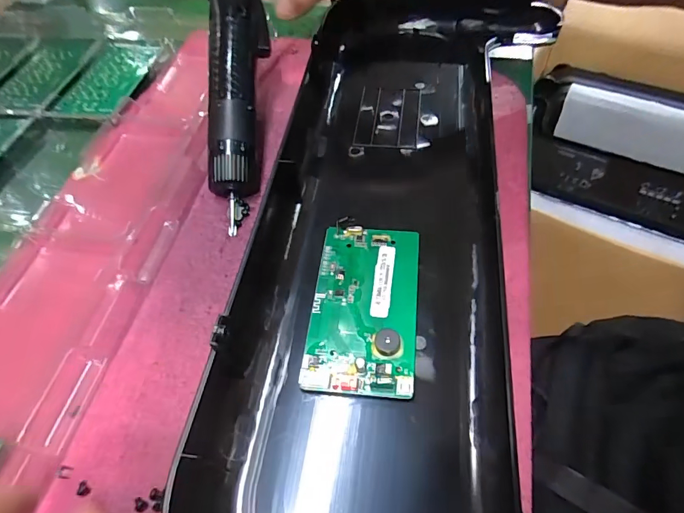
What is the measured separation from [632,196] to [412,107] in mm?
725

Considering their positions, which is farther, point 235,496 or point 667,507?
point 667,507

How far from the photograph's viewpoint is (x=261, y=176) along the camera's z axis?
1.060 feet

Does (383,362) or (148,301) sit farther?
(148,301)

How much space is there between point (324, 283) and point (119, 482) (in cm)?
14.2

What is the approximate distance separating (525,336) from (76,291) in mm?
276

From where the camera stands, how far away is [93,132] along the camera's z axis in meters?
0.369

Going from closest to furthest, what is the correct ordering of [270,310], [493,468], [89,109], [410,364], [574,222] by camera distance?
[493,468] → [410,364] → [270,310] → [89,109] → [574,222]

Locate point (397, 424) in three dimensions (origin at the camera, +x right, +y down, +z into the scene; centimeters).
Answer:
(2.9, 8.6, 21.9)

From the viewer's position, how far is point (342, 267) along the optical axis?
268mm

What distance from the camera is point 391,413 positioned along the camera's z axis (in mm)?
222

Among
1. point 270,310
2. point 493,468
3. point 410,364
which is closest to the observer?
point 493,468

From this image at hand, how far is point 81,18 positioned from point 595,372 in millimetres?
639

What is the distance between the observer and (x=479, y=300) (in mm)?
251

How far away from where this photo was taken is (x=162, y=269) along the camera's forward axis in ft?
0.938

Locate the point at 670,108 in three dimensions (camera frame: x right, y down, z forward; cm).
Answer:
(62.4, -28.2, 78.7)

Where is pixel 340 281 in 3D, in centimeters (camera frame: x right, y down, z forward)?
(-0.1, 1.5, 26.2)

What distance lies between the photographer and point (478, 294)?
0.831 feet

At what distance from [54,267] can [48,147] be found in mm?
126

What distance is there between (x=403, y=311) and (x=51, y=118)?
1.117 feet

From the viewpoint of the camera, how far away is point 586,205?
92.3 cm

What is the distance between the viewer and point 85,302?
0.278 meters
